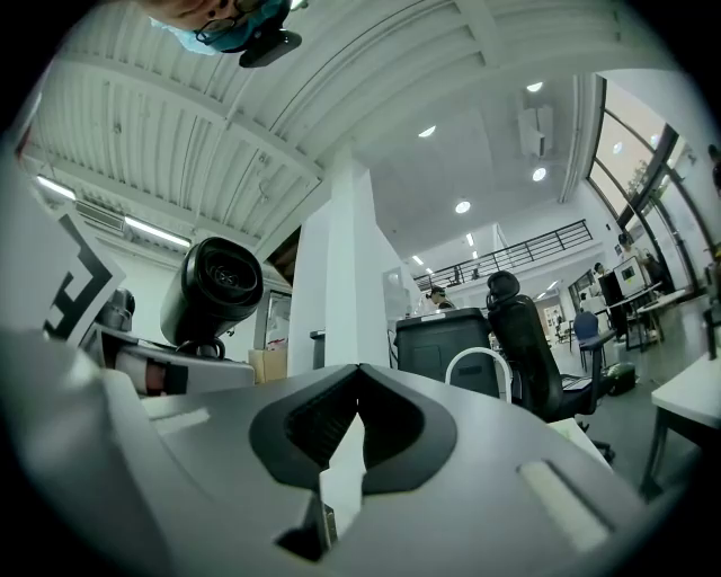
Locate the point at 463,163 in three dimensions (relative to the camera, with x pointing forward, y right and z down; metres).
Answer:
(3.920, 2.972, -3.459)

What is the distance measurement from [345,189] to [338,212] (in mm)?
197

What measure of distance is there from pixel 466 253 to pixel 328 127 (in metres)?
6.229

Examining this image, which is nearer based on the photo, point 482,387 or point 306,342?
point 482,387

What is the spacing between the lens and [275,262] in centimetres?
302.8

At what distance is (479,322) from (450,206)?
228.00 inches

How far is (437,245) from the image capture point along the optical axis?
6564 millimetres

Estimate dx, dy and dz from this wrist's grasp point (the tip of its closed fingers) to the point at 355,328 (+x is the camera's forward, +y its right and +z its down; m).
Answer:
(0.627, -0.018, 0.147)

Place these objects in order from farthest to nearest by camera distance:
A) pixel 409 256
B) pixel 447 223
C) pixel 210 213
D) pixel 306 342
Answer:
pixel 409 256
pixel 447 223
pixel 210 213
pixel 306 342

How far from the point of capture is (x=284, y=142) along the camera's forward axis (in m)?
1.290

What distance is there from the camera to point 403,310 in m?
2.221

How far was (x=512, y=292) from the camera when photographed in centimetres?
74.1

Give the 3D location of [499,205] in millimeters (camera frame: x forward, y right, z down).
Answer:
(4802, 4948, -2767)

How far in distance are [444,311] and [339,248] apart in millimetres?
688

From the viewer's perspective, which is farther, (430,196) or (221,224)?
(430,196)

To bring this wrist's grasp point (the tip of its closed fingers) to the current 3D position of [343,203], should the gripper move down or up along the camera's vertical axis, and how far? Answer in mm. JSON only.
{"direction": "up", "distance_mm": 590}

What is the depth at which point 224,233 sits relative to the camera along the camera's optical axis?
2211 mm

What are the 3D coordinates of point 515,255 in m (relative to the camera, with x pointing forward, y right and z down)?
(4.478, 5.104, -0.920)

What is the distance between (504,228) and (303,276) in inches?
273.78

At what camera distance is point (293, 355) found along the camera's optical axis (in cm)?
147.5

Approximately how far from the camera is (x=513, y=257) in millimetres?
4468

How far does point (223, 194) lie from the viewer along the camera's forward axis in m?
1.725

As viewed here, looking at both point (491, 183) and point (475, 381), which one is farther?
point (491, 183)

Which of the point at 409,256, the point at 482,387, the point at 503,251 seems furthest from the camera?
the point at 409,256

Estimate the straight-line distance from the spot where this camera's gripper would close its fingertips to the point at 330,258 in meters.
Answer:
0.927

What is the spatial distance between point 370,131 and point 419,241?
594.3 centimetres

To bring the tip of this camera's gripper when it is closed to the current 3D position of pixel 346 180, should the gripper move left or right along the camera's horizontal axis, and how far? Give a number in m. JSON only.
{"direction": "left", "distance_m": 0.102}
